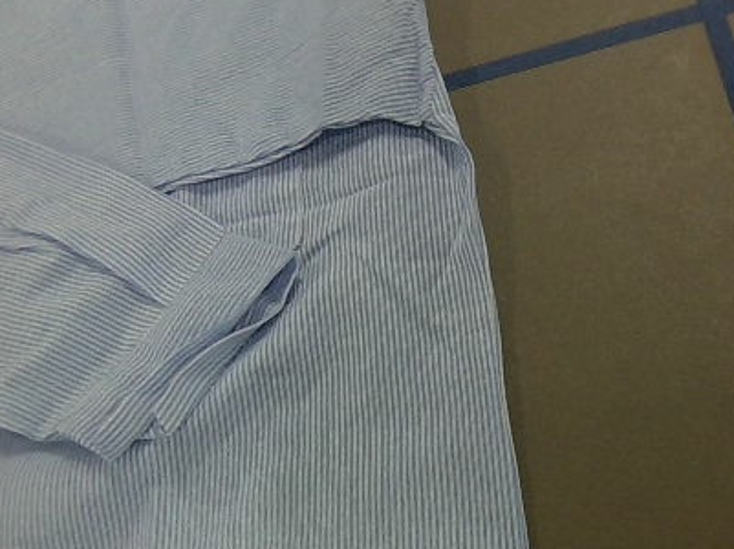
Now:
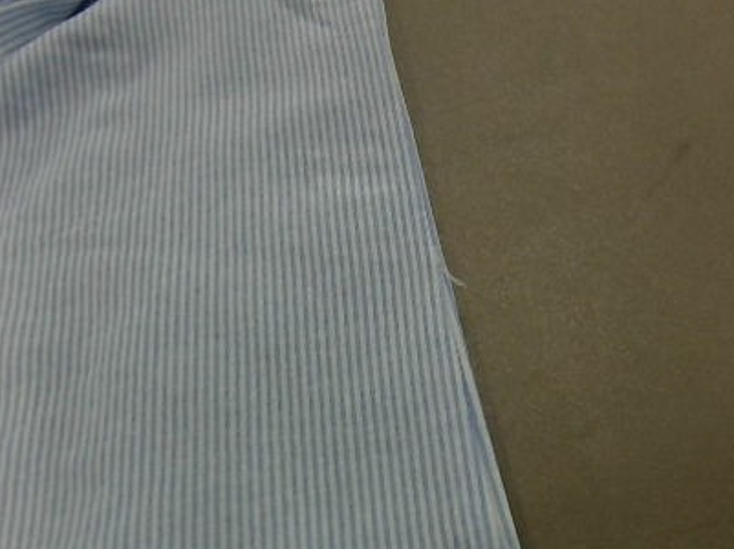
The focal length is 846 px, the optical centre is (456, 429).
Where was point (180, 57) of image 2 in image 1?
[340, 386]
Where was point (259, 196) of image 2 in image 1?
[402, 537]
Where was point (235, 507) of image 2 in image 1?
out of view
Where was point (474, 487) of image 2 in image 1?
out of view
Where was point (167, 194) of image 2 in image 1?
[335, 527]
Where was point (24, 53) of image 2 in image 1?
[225, 387]
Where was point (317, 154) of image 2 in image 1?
[446, 497]
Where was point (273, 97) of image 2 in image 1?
[412, 434]
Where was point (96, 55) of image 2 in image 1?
[277, 383]
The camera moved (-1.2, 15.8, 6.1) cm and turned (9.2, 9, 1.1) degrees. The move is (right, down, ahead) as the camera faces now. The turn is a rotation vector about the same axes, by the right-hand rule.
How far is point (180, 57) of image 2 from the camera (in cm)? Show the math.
Same point in image 1: (340, 386)
Lens distortion: small
Without the rotation = (340, 386) rotated by (-9.2, -9, -1.1) degrees = (200, 527)
Parallax in y = 527 − 57 = 470 px
Pixels from centre = 527 − 429 = 98 px
Depth = (focal length × move down − pixels from centre × move ahead) ÷ parallax = (846 × 15.8 − 98 × 6.1) ÷ 470 = (13366.8 − 597.8) ÷ 470 = 12769 ÷ 470 = 27.2 cm
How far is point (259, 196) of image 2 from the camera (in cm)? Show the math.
Same point in image 1: (402, 537)
Lens distortion: small
Without the rotation = (402, 537) rotated by (-9.2, -9, -1.1) degrees = (265, 686)
Parallax in y = 686 − 196 = 490 px
Pixels from centre = 686 − 429 = 257 px
Depth = (focal length × move down − pixels from centre × move ahead) ÷ parallax = (846 × 15.8 − 257 × 6.1) ÷ 490 = (13366.8 − 1567.7) ÷ 490 = 11799.1 ÷ 490 = 24.1 cm
